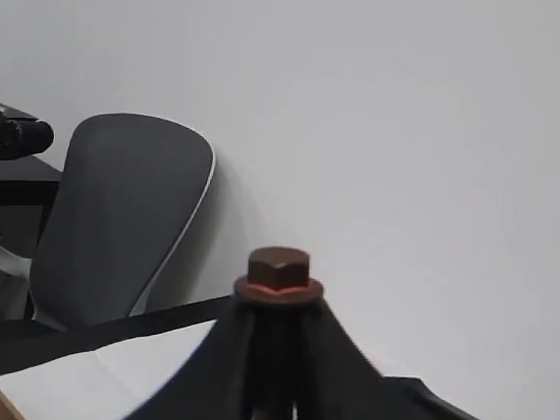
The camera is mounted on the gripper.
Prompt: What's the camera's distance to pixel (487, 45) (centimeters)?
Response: 70.6 cm or so.

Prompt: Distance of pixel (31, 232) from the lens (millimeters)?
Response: About 1366 mm.

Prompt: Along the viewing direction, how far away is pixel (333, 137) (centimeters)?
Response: About 86.1 cm from the camera.

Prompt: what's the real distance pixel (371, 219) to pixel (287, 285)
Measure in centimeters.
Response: Looks like 74.0 cm.

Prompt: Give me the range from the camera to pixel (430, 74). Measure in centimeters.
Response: It's roughly 75.5 cm from the lens.

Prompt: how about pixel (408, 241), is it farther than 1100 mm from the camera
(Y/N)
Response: N.

